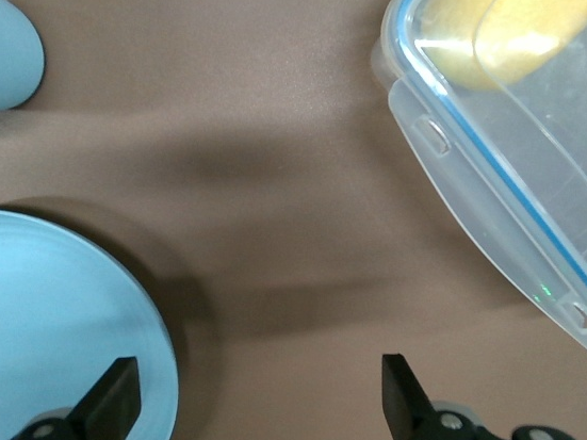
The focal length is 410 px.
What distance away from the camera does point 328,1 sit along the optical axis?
0.697 ft

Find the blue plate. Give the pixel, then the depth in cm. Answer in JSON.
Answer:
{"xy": [42, 337], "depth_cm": 24.8}

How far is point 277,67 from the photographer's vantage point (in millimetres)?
219

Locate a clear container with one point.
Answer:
(521,166)

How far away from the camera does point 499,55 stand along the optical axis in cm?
15.3

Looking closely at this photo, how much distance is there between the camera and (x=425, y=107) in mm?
157

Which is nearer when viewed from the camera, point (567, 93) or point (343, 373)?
point (567, 93)

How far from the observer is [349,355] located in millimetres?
257

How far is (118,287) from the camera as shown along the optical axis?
24.0 centimetres

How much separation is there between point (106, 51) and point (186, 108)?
2.01 inches

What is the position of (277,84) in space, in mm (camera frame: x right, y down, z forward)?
(-9, -73, 221)

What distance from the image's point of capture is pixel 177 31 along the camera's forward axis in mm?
214

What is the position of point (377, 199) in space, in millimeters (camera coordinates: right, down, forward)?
(48, -12, 236)

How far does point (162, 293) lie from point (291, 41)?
162mm

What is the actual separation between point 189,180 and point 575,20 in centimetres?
19.1

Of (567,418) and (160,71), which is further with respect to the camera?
(567,418)

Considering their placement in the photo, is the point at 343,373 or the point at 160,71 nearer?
the point at 160,71

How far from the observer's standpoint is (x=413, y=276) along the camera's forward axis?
247mm
